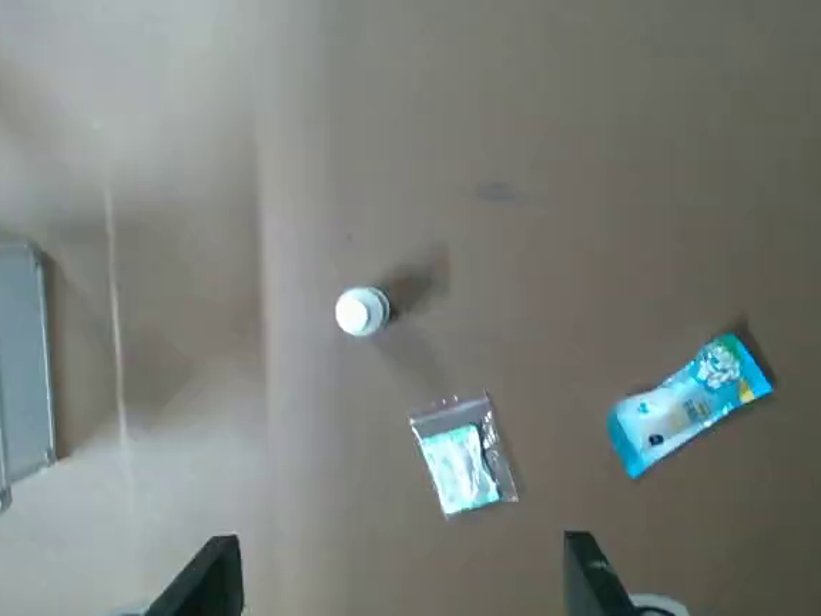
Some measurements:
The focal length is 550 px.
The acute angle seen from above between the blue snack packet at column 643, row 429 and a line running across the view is 36 degrees.
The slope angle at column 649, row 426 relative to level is 3 degrees.
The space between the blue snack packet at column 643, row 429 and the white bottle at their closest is 25.6 cm.
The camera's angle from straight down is 6 degrees.
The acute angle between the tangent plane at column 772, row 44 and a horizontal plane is 0 degrees.
